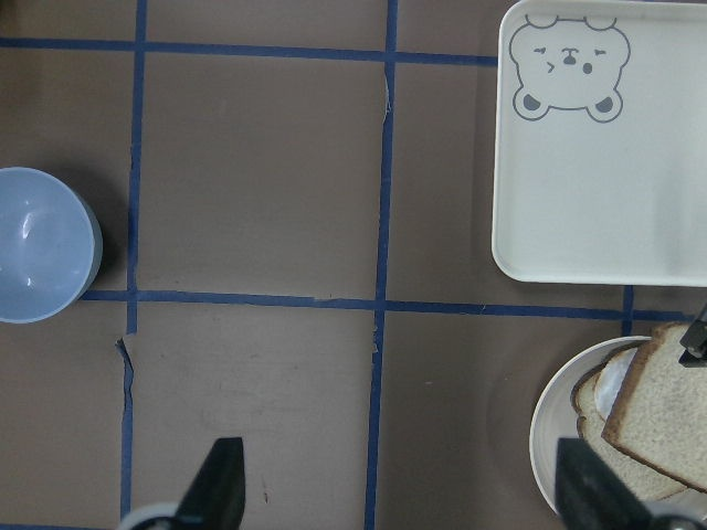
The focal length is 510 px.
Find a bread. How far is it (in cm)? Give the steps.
Location: (656, 422)
Edges: (654, 330), (654, 468)
Size in pixels = 468 − 330 = 138 px
True size ≈ 12.4 cm
Depth = focal length × true size ÷ size in pixels = 510 × 12.4 ÷ 138 = 45.8 cm
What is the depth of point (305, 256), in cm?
49.5
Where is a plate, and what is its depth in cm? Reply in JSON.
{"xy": [554, 422], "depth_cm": 49.6}
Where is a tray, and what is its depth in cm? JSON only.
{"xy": [600, 181], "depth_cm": 49.4}
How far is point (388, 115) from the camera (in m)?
0.492
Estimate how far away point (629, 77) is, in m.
0.491
